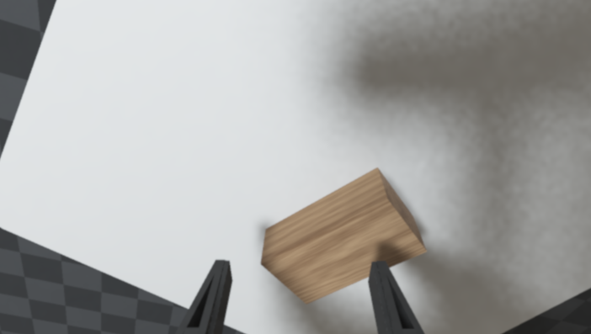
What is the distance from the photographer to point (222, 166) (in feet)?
0.52

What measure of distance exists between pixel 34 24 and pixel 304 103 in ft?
0.34

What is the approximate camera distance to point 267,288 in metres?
0.20

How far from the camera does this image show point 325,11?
0.12 metres

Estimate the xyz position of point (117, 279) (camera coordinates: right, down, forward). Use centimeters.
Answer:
(-10.6, 6.7, 20.7)

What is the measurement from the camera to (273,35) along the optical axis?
12.6 centimetres

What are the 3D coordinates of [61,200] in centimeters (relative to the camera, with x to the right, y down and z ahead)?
(-11.6, 1.7, 17.3)

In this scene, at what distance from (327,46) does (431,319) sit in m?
0.18

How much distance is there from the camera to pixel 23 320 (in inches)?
9.13

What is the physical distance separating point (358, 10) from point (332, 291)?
12.7cm

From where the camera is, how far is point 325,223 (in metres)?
0.15

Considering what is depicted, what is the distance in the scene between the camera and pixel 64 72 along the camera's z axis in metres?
0.14

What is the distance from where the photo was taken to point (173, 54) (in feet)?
0.43
